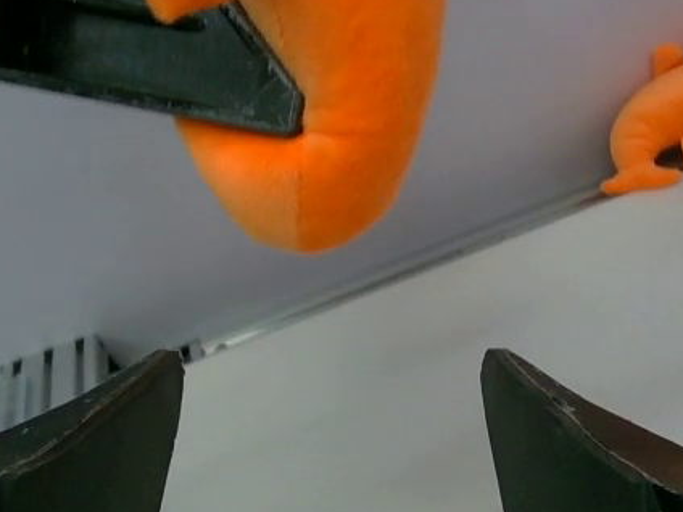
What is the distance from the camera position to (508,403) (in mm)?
128

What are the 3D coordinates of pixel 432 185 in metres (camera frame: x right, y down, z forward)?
(0.087, -0.066, 0.605)

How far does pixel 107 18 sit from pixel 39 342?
484 millimetres

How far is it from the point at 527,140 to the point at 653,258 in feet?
0.551

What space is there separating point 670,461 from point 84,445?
82 mm

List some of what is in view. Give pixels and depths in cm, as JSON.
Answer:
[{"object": "held shark", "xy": [316, 49], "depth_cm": 14.9}]

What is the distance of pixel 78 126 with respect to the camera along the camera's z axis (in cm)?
47.4

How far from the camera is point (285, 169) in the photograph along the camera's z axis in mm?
163

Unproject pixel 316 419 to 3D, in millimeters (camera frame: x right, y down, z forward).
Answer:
(-18, 121, 461)

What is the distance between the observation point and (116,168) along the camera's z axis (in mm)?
503

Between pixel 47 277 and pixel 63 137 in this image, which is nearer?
pixel 63 137

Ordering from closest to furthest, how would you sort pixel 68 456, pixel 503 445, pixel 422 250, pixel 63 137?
pixel 68 456
pixel 503 445
pixel 63 137
pixel 422 250

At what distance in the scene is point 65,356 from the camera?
1.868ft

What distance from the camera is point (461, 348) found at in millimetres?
481

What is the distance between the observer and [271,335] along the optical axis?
21.09 inches

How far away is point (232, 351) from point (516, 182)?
325mm

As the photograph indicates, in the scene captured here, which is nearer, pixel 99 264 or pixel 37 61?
pixel 37 61

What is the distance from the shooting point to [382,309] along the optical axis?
0.530 m
